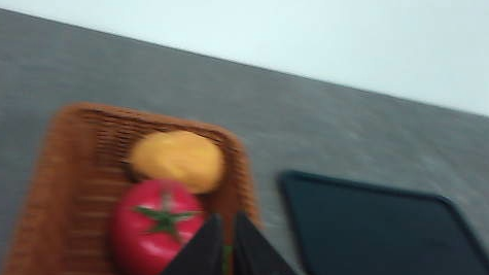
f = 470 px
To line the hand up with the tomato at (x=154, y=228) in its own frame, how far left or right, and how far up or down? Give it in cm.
Move the gripper 5.8 cm left and 14.0 cm down.
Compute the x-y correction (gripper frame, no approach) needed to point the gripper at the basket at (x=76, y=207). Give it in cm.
You'd move 14.3 cm left and 16.4 cm down.
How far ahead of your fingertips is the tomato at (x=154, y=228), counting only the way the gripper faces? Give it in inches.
About 8.2 in.
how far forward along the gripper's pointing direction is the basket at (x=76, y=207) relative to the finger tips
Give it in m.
Estimated 0.276 m.
